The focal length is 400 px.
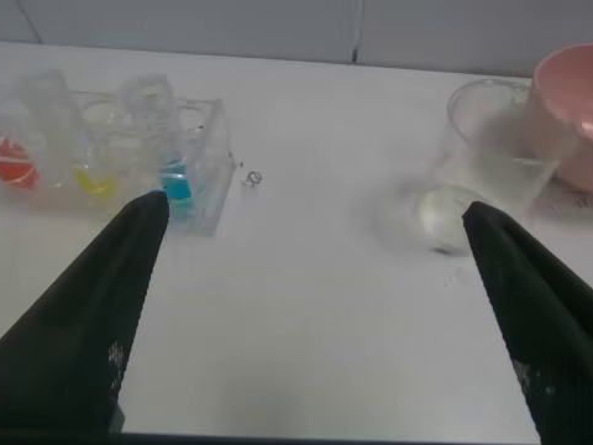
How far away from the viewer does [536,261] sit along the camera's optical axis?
0.095 meters

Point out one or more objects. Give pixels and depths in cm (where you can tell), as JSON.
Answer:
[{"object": "blue tube", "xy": [172, 161], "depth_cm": 28.4}, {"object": "beaker", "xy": [492, 161]}]

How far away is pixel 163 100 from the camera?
25.2 cm

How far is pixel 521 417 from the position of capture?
247mm

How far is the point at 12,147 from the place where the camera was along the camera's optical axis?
0.302 metres

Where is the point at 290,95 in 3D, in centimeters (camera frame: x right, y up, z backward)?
(-0.6, 13.8, -43.8)

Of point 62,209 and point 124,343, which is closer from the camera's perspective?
point 124,343

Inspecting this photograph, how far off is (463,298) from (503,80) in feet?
0.934

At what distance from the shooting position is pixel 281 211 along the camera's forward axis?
343 millimetres

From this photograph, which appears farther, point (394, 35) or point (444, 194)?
point (394, 35)

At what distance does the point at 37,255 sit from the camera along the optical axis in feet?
1.045

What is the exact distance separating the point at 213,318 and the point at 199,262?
0.162 feet

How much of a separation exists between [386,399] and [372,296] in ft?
0.236

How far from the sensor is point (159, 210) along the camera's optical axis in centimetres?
11.3

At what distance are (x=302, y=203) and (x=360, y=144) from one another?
93 millimetres

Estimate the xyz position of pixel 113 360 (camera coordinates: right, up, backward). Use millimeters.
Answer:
(-39, -29, -82)

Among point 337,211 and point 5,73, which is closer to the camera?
point 337,211

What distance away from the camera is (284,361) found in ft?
0.877
